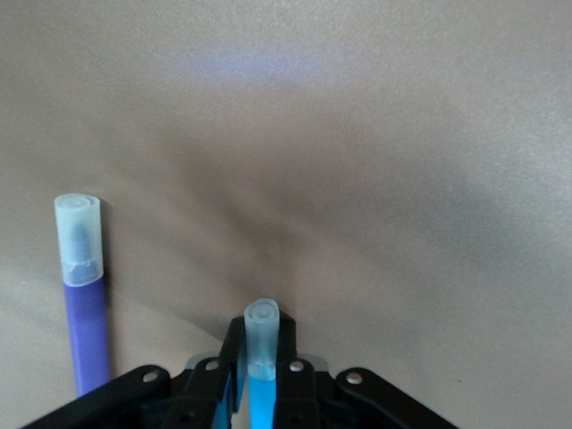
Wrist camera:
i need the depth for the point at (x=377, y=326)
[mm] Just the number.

153

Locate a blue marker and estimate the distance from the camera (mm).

(x=261, y=400), 158mm

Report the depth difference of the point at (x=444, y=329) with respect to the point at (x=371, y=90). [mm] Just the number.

37

